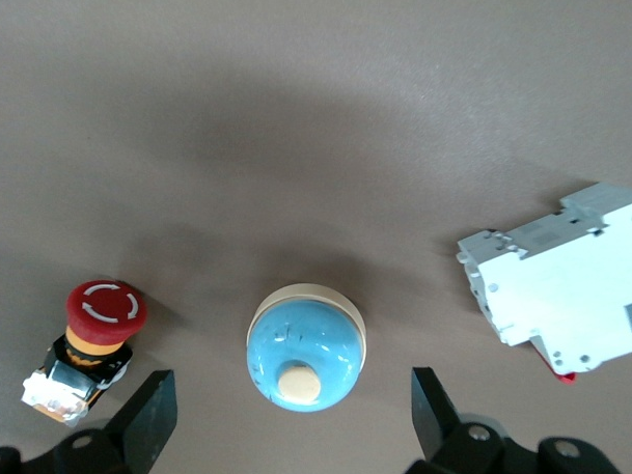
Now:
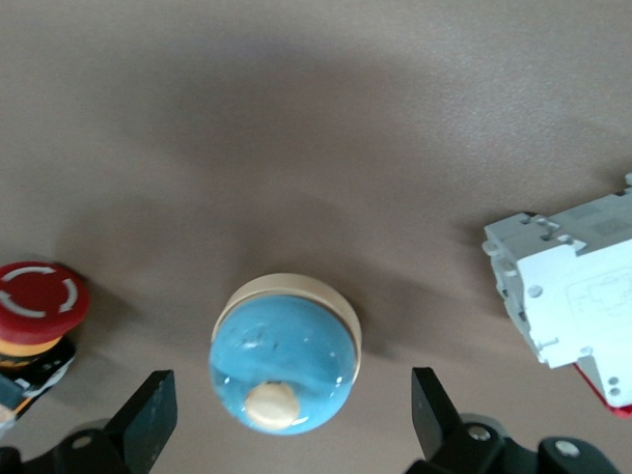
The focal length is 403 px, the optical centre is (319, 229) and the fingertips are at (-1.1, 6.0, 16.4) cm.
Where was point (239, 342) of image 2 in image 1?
[271, 337]
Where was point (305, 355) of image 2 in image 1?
[323, 345]
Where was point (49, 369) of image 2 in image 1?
[114, 368]
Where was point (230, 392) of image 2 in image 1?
[265, 377]
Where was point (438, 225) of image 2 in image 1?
[422, 241]
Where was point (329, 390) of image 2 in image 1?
[343, 372]
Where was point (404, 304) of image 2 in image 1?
[399, 304]
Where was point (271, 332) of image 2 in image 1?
[296, 328]
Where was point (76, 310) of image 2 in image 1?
[138, 318]
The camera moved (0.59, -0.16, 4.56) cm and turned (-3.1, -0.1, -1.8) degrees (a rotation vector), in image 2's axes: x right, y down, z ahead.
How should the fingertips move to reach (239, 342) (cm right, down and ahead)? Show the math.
Same point in image 1: (271, 337)
Lens distortion: small
Corrected for the turn = (271, 337) rotated by (3.1, 0.1, 1.8) degrees = (269, 312)
Shift in x = 269 - 239 = 30 px
Pixels from centre = 269 - 319 = -50 px
Depth = (focal length · move right - pixels from centre · move ahead) / shift = (403 · 0.59 - (-50) · 4.56) / 30 = (237.77 - (-228)) / 30 = 465.77 / 30 = 15.5 cm
Right of the camera = (x - centre x) · depth / focal length = (239 - 319) · 15.5 / 403 = -3.1 cm
Down from the camera = (y - centre y) · depth / focal length = (342 - 229) · 15.5 / 403 = 4.3 cm
Offset = (right, down, depth) - fingertips = (-3.1, 4.3, 15.5) - (-1.1, 6.0, 16.4) = (-2.0, -1.7, -0.9) cm
Would closing now pinch that exact spot? maybe
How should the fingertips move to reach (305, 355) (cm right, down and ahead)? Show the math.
Same point in image 1: (323, 345)
Lens distortion: small
Corrected for the turn = (323, 345) rotated by (3.1, 0.1, 1.8) degrees = (320, 322)
Shift in y = 322 - 355 = -33 px
Pixels from centre = 322 - 229 = 93 px
Depth = (focal length · move down - pixels from centre · move ahead) / shift = (403 · (-0.16) - 93 · 4.56) / (-33) = (-64.48 - 424.08) / (-33) = -488.56 / (-33) = 14.8 cm
Right of the camera = (x - centre x) · depth / focal length = (305 - 319) · 14.8 / 403 = -0.5 cm
Down from the camera = (y - centre y) · depth / focal length = (355 - 229) · 14.8 / 403 = 4.6 cm
Offset = (right, down, depth) - fingertips = (-0.5, 4.6, 14.8) - (-1.1, 6.0, 16.4) = (0.6, -1.4, -1.6) cm
Would closing now pinch that exact spot? maybe
